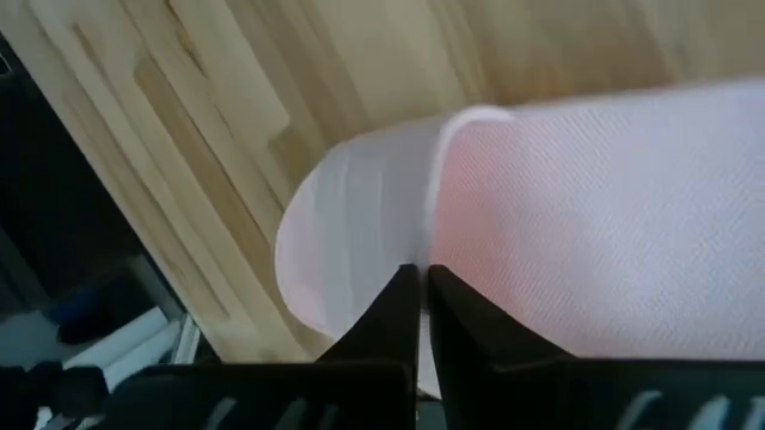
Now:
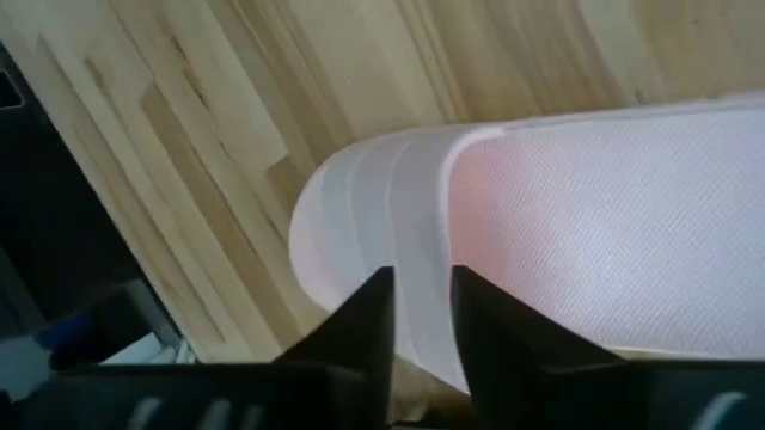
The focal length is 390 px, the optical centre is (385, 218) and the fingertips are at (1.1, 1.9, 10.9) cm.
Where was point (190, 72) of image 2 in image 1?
[184, 35]
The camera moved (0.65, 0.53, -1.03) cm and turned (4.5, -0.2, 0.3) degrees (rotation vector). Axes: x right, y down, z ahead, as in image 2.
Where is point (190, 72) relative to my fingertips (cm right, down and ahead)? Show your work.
Same point in image 1: (184, 35)
Lens distortion: small
Corrected for the turn = (184, 35) rotated by (-4.5, 0.2, -0.3) degrees = (191, 72)
Disparity in x = 191 - 190 = 1 px, too small to triangulate
Depth ≈ 26.6 cm
Right of the camera ≈ -13.5 cm
Down from the camera ≈ -10.1 cm
From the fingertips = (right, down, depth) - fingertips = (-13.5, -10.1, 26.6) - (1.1, 1.9, 10.9) = (-14.6, -12.0, 15.7) cm
Would closing now pinch that exact spot? no
